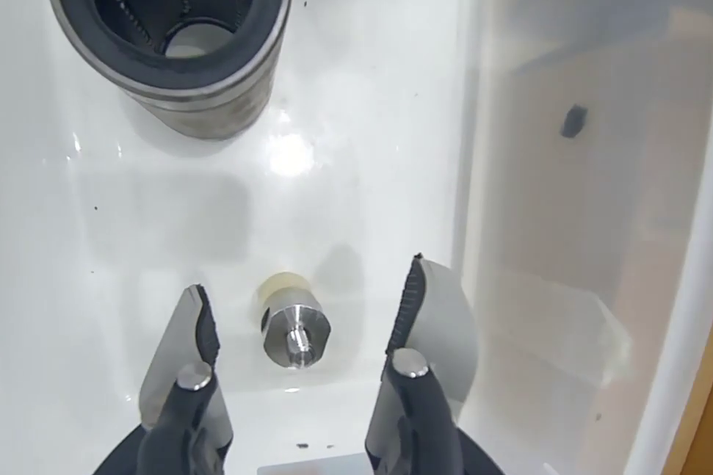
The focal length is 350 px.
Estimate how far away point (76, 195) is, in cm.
14.1
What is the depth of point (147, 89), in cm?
7.6
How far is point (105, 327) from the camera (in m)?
0.16
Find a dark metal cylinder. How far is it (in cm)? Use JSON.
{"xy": [177, 7], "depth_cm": 11.3}
